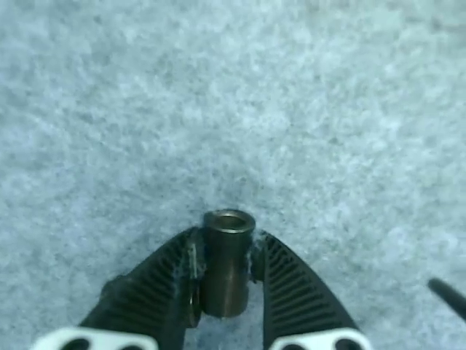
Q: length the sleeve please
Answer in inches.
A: 1.4
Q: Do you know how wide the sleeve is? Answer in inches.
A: 0.6
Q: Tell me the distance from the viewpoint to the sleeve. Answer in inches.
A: 4.2
